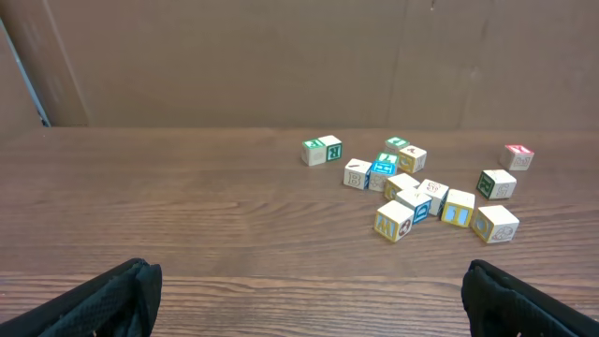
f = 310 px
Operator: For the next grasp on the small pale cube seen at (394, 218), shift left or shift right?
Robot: right
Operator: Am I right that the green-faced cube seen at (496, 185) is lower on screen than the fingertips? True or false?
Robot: false
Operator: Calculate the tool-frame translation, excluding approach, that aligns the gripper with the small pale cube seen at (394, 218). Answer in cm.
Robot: right by 10.2 cm / down by 12.1 cm
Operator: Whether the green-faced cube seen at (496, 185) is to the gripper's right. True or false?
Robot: true
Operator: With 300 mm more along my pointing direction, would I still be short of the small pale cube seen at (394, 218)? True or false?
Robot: false
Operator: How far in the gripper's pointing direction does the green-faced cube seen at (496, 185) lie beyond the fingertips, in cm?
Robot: about 27.4 cm
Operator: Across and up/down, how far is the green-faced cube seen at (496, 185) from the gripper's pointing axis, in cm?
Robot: right by 25.6 cm / down by 12.1 cm
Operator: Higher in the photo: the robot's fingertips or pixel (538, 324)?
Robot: the robot's fingertips
